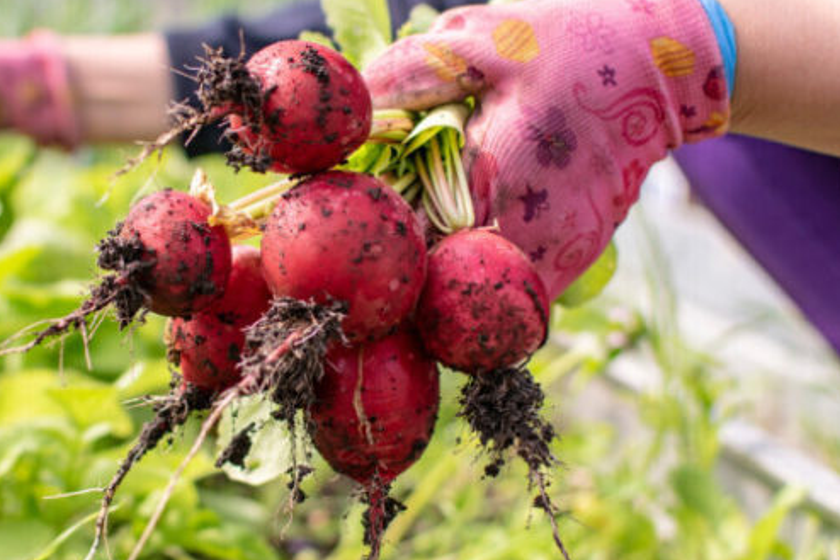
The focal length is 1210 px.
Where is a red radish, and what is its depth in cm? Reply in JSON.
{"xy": [145, 271], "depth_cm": 33.3}
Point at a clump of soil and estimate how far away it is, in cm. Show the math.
Pixel: (509, 419)
Edge pixels: (483, 371), (539, 474)
Apparent size = √((539 - 483)² + (474 - 371)²) = 117 px
Actual size ≈ 3.3 cm
Distance = focal length × actual size / apparent size = 1210 × 3.3 / 117 = 34.1 cm
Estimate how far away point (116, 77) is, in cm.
77.8
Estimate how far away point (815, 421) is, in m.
0.763
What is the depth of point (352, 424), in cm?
34.9
